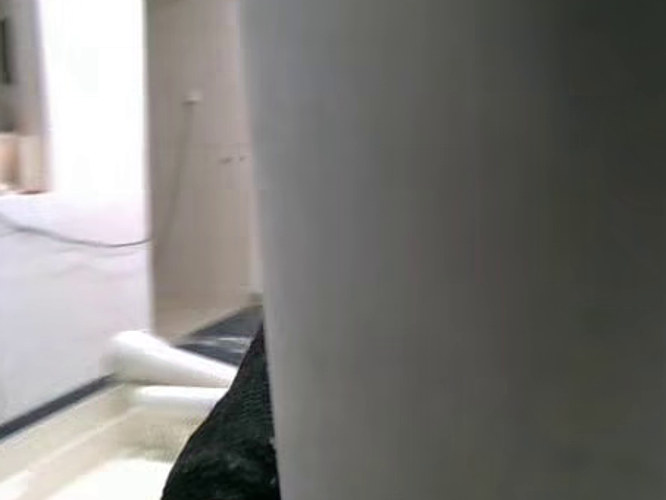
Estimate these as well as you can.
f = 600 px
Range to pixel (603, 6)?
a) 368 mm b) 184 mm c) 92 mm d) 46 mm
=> d
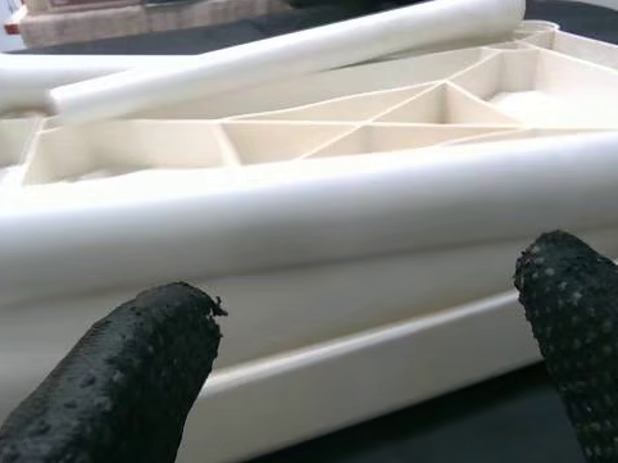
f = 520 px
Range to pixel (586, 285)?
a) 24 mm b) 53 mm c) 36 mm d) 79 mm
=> d
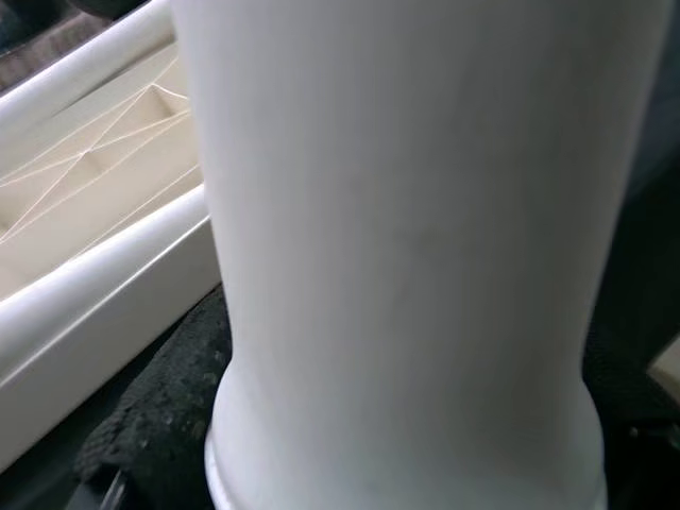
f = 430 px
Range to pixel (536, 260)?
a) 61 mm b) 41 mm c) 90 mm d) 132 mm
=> a
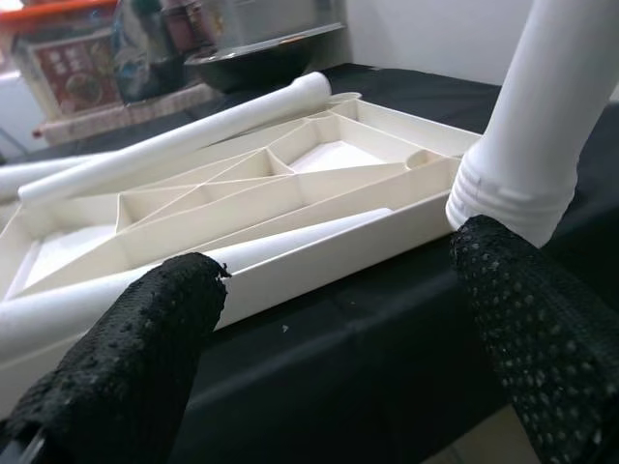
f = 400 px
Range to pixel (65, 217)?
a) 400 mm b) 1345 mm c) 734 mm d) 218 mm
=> a
